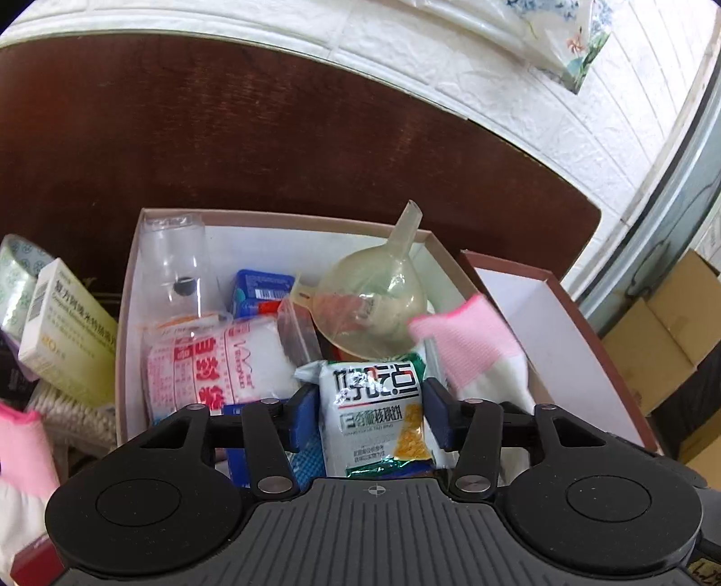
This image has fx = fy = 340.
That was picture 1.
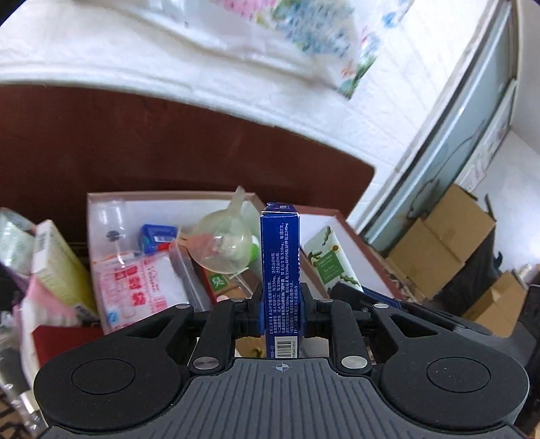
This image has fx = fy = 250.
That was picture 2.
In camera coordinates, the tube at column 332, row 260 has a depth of 22.1 cm.
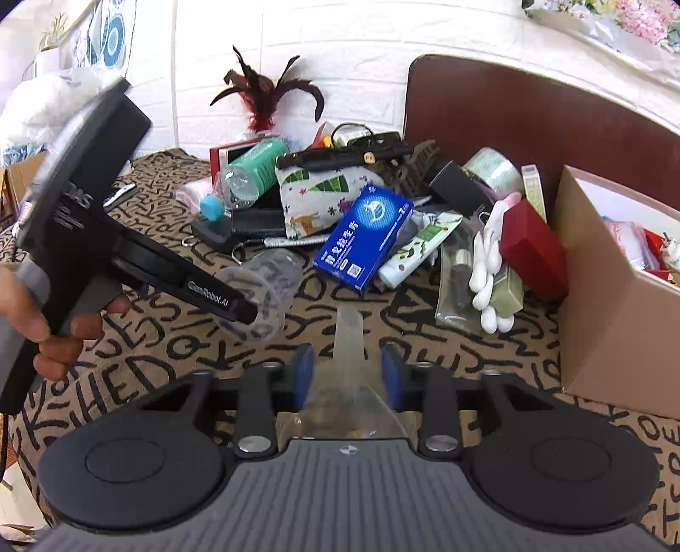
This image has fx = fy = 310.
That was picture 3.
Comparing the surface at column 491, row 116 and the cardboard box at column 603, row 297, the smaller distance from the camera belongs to the cardboard box at column 603, row 297.
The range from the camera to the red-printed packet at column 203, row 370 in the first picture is 18.3 cm.
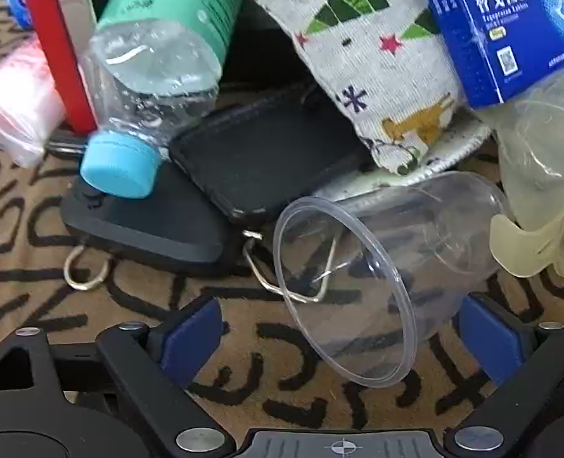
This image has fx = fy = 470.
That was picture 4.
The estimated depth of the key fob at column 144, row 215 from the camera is 19.7 cm.
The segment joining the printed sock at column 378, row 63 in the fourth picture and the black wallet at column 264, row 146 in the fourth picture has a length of 6.3 cm.
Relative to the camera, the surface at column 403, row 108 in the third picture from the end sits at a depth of 56.3 cm.
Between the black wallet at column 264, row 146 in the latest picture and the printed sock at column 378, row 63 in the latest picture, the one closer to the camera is the printed sock.
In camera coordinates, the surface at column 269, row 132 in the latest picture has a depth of 21.8 cm.
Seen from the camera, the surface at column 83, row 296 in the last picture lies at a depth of 19.9 cm.
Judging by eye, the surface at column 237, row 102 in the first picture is 18.9 cm from the camera.
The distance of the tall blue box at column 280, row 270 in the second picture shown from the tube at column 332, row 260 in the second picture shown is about 12.1 cm.
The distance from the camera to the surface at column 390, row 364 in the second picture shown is 5.7 cm.
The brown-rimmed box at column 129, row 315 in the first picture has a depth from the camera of 14.3 cm.
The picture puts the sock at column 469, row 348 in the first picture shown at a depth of 20.6 cm.
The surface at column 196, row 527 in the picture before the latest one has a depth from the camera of 3.2 cm.
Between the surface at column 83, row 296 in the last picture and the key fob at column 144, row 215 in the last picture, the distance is 4.7 cm.
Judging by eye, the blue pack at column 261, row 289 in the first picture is 25.2 cm from the camera.
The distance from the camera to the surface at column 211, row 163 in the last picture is 20.5 cm.
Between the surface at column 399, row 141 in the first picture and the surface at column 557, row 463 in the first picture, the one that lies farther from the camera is the surface at column 399, row 141 in the first picture.
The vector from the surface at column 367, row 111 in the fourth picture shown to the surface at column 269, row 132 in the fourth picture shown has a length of 5.0 cm.
